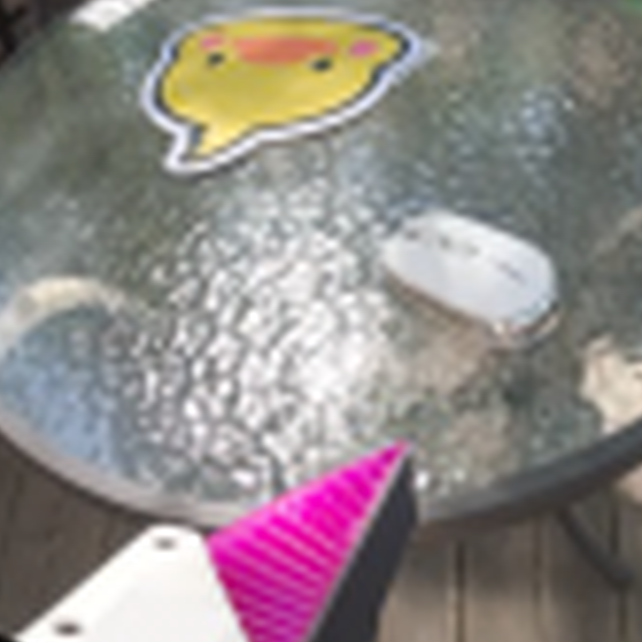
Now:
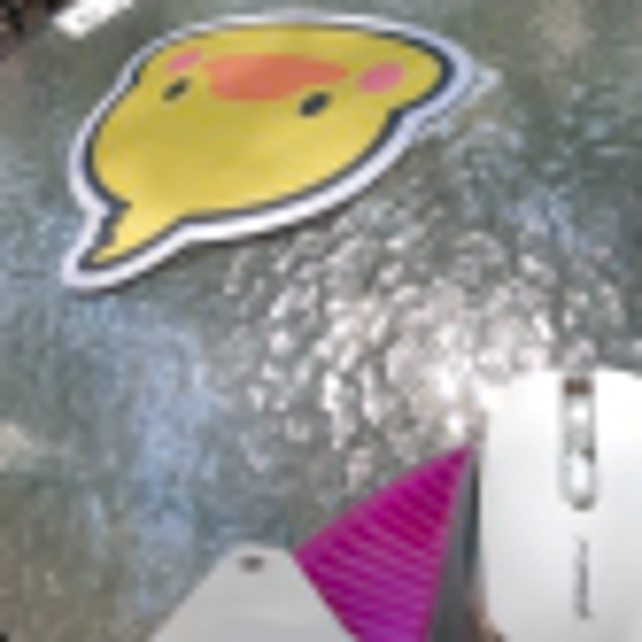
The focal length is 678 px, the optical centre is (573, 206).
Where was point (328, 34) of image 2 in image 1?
[316, 23]
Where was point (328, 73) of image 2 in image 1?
[325, 46]
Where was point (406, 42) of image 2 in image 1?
[373, 28]
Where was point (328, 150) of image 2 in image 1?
[340, 89]
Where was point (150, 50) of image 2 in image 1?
[179, 36]
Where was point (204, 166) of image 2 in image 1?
[256, 102]
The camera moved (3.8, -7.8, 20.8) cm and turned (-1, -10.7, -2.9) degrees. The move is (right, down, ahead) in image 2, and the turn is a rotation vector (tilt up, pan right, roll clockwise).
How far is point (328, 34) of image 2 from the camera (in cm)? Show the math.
In image 1: (316, 23)
Lens distortion: too large to triangulate
Estimated depth: about 39.7 cm
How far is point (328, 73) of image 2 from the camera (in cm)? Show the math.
In image 1: (325, 46)
Lens distortion: too large to triangulate
Estimated depth: about 36.3 cm
